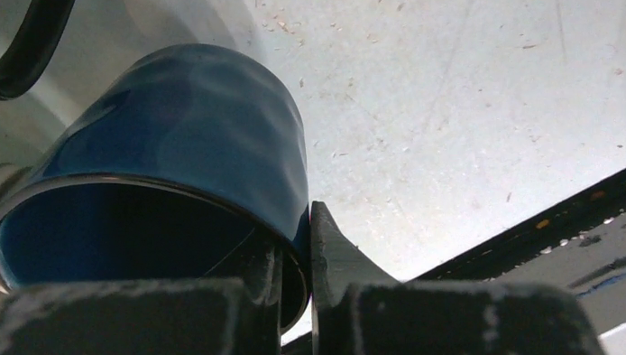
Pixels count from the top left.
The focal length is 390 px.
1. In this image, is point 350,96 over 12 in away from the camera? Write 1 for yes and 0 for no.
0
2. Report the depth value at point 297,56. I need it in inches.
Roughly 7.4 in.
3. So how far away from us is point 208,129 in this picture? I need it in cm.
Roughly 10.1 cm.
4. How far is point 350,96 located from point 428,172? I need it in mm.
Roughly 71 mm.
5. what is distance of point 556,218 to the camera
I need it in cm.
Roughly 27.1 cm.
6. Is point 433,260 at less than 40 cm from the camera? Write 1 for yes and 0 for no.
1
